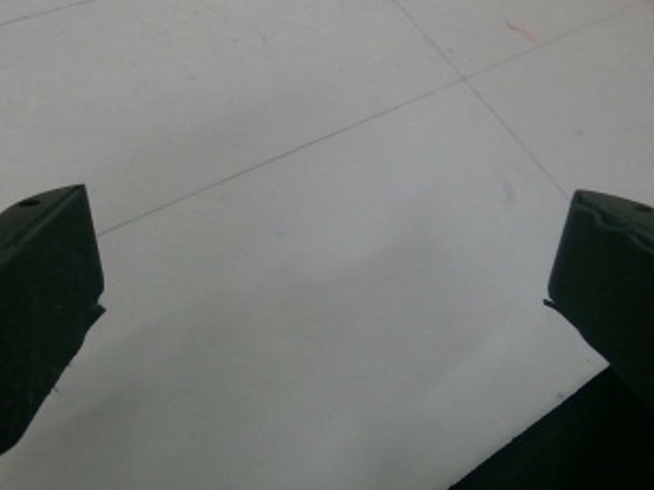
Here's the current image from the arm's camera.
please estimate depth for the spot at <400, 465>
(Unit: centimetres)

12.0

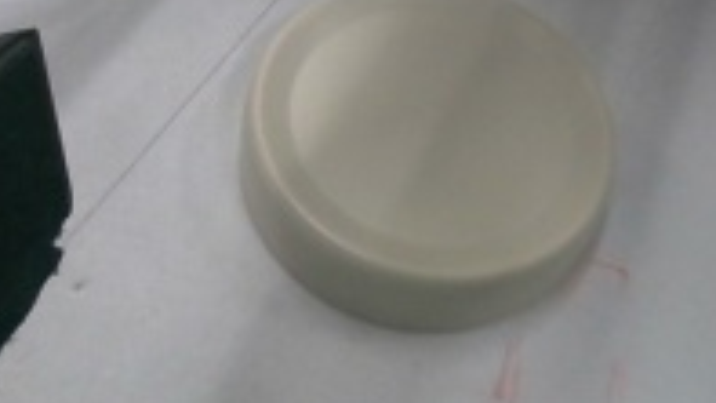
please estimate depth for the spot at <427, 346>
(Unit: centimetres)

16.7

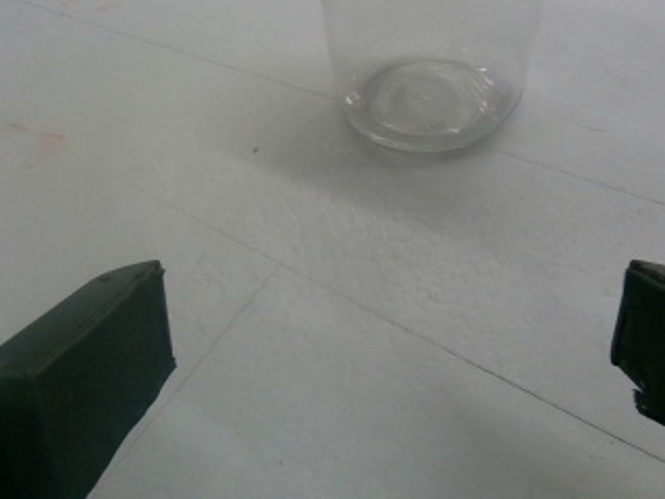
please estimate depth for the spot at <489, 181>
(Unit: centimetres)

18.5

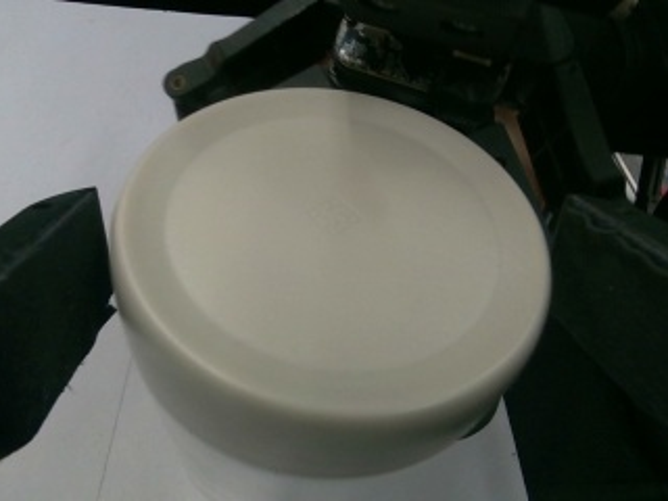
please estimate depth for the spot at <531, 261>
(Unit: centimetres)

8.0

